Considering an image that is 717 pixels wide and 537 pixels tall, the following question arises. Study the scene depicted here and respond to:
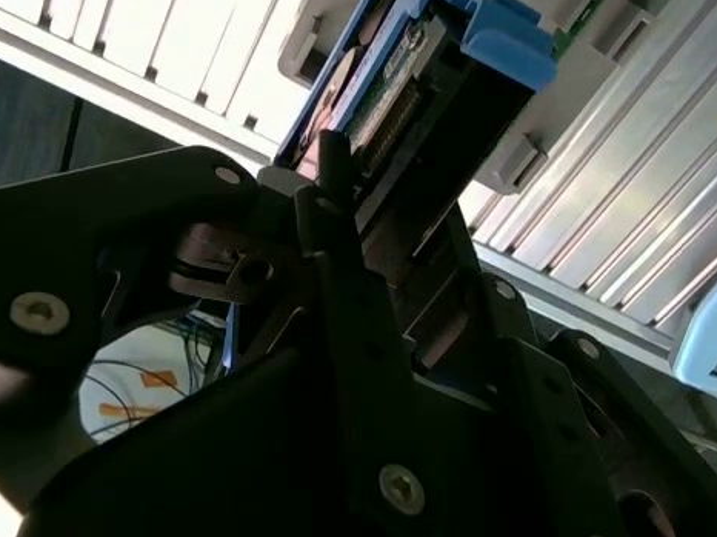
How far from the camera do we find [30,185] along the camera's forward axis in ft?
0.28

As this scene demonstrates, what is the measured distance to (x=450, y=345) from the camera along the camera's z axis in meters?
0.12

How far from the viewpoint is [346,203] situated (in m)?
0.12

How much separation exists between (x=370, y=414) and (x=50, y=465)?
0.04 metres

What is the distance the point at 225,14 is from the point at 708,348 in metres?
0.47

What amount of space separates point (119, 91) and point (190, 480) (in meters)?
0.44

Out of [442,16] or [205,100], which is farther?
[205,100]

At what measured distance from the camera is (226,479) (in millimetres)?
67

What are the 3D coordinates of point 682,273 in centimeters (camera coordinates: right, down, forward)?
(27.5, 0.4, 52.6)

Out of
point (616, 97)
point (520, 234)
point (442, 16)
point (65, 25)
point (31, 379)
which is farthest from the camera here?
point (520, 234)

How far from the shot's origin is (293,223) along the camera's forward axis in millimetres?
117

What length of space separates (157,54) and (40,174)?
1.12 metres

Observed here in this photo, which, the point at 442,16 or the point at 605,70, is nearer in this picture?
the point at 442,16

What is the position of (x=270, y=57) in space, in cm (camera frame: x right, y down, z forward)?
(-6.3, -15.1, 42.5)

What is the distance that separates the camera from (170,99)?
17.39 inches

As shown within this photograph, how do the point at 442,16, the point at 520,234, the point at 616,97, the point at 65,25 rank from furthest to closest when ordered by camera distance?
the point at 520,234
the point at 616,97
the point at 65,25
the point at 442,16

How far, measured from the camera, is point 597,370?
11.9 cm

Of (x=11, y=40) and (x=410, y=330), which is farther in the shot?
(x=11, y=40)

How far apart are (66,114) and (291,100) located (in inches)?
41.53

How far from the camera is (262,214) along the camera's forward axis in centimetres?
11.4

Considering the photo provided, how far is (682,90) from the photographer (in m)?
0.44

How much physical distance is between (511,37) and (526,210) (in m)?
0.39

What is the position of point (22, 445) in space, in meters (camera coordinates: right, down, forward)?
(-0.038, 0.020, 0.068)
